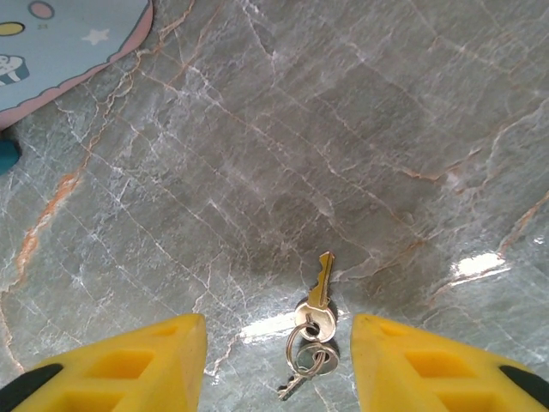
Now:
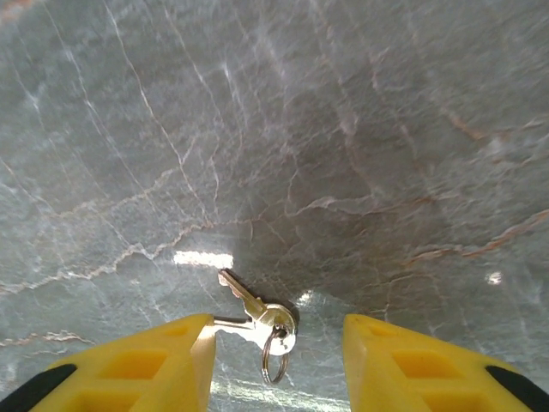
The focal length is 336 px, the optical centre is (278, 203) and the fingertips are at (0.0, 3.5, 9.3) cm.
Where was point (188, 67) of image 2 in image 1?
[184, 212]
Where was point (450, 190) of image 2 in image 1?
[435, 228]
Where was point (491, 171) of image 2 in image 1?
[461, 200]
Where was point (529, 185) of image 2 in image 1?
[499, 199]
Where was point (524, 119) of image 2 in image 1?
[465, 151]
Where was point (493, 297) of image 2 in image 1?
[522, 305]
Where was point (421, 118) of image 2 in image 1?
[381, 181]
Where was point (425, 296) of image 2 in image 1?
[460, 326]
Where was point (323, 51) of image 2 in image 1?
[281, 161]
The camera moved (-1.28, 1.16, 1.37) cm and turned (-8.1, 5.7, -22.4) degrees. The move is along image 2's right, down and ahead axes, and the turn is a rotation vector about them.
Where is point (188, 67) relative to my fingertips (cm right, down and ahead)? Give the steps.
Match in image 1: (184, 212)
Lens distortion: small
With the camera's turn undone = (184, 212) rotated by (8.1, -5.7, 22.4) degrees = (159, 120)
Disparity in y = 120 - 67 = 53 px
Pixels from centre = 120 - 203 = -83 px
Depth = (focal length * move down - pixels from centre * move ahead) / disparity = (336 * 1.16 - (-83) * 1.37) / 53 = (389.76 - (-113.71)) / 53 = 503.47 / 53 = 9.5 cm
Right of the camera = (x - centre x) * depth / focal length = (188 - 278) * 9.5 / 336 = -2.5 cm
Down from the camera = (y - centre y) * depth / focal length = (67 - 203) * 9.5 / 336 = -3.8 cm
Offset = (right, down, depth) - fingertips = (-2.5, -3.8, 9.5) - (0.0, 3.5, 9.3) = (-2.5, -7.3, 0.2) cm
Between the fingers? no
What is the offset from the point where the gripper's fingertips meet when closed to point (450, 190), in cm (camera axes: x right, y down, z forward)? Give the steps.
Match in image 1: (435, 228)
Lens distortion: small
With the camera's turn undone = (435, 228) rotated by (8.1, -5.7, 22.4) degrees = (384, 230)
Disparity in x = 384 - 450 = -66 px
Pixels from centre = 384 - 278 = 106 px
Depth = (focal length * move right - pixels from centre * move ahead) / disparity = (336 * (-1.28) - 106 * 1.37) / (-66) = (-430.08 - 145.22) / (-66) = -575.3 / (-66) = 8.7 cm
Right of the camera = (x - centre x) * depth / focal length = (450 - 278) * 8.7 / 336 = 4.5 cm
Down from the camera = (y - centre y) * depth / focal length = (190 - 203) * 8.7 / 336 = -0.3 cm
Offset = (right, down, depth) - fingertips = (4.5, -0.3, 8.7) - (0.0, 3.5, 9.3) = (4.5, -3.8, -0.6) cm
Between the fingers? no
